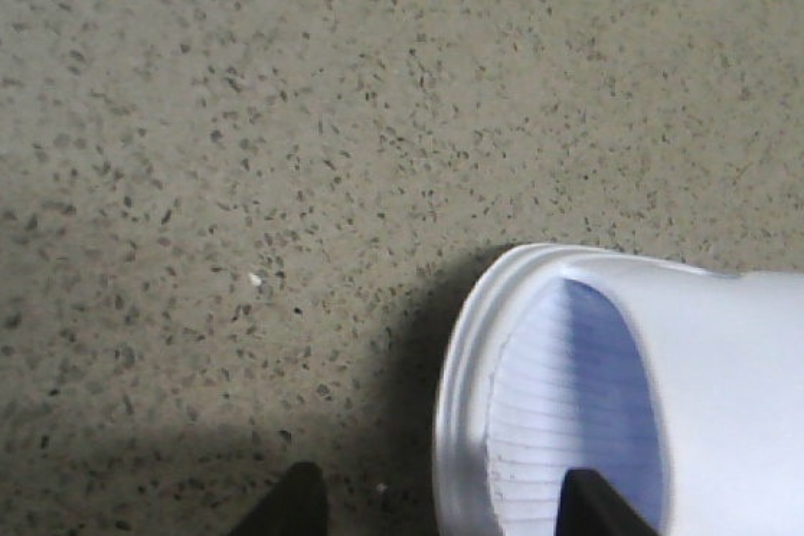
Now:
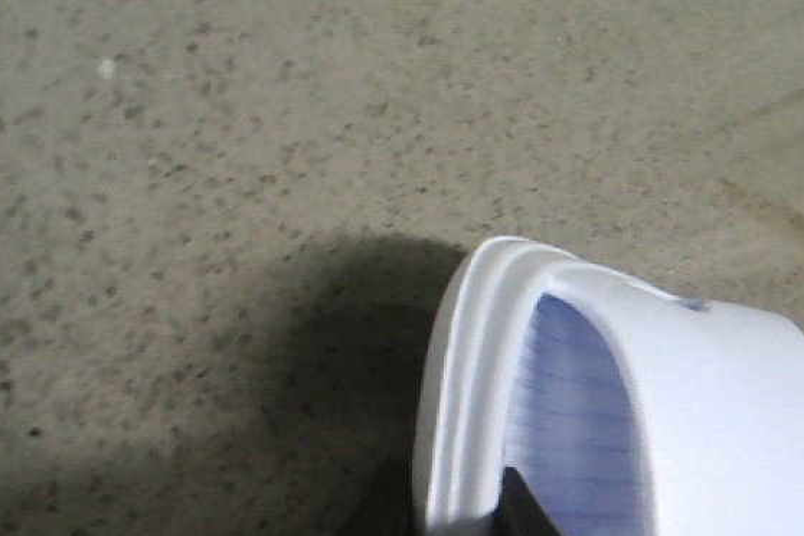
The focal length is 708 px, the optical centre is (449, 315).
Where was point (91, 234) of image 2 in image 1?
[336, 182]
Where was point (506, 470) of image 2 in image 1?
moved
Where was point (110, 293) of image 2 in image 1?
[345, 227]
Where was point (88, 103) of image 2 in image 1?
[340, 88]
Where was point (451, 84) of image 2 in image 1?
[614, 92]
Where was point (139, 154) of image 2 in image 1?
[371, 128]
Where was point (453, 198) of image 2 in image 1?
[609, 188]
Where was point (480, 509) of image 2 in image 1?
moved
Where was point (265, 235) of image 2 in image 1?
[456, 199]
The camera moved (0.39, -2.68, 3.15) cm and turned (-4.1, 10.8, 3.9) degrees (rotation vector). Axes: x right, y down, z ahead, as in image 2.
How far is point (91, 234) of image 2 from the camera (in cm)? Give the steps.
In image 1: (336, 182)
Lens distortion: small
Corrected for the turn = (336, 182) rotated by (4.1, -10.8, -3.9) degrees = (179, 134)
Shift in y = 134 − 234 = -100 px
Pixels from centre = 134 − 315 = -181 px
Depth = (focal length × move down − pixels from centre × move ahead) / shift = (708 × (-2.68) − (-181) × 3.15) / (-100) = (-1897.44 − (-570.15)) / (-100) = -1327.29 / (-100) = 13.3 cm
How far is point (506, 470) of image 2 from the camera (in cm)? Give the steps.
In image 1: it moved, so can't triangulate
Estimated depth ≈ 11.2 cm
